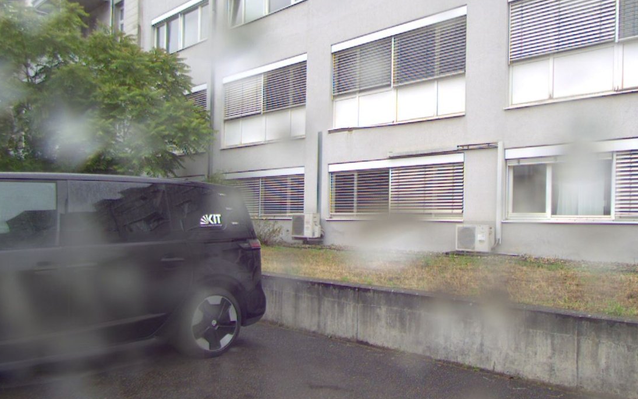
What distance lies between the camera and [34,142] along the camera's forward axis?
16.5 m

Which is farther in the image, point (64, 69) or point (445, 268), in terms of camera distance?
point (64, 69)

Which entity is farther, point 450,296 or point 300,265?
point 300,265

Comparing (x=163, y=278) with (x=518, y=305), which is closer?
(x=518, y=305)

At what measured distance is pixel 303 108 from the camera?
1619 centimetres

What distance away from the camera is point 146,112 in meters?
16.1

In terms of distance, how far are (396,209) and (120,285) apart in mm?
9253

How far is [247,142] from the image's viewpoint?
59.7 ft

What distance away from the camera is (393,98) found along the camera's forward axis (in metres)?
13.9

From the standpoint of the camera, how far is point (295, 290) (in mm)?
7684

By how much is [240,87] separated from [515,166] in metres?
9.37

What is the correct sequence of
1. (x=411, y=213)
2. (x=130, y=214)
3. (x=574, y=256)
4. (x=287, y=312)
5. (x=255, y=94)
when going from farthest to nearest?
(x=255, y=94) > (x=411, y=213) > (x=574, y=256) > (x=287, y=312) > (x=130, y=214)

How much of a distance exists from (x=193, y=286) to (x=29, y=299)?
1.65m

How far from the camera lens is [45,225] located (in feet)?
17.3

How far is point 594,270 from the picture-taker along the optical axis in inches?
323

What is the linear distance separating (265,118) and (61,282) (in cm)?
1278

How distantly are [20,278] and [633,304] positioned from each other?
5474mm

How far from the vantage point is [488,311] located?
18.2 ft

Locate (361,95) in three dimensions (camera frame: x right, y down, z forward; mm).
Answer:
(1088, -2543, 14746)

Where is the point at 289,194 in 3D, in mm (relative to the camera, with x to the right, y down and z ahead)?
(-859, -137, 16894)

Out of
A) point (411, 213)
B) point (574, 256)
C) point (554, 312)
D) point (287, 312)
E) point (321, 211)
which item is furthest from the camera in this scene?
point (321, 211)

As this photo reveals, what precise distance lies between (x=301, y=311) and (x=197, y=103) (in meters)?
10.6

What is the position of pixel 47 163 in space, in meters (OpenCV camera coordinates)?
(-8.02, -1.02, 17.40)
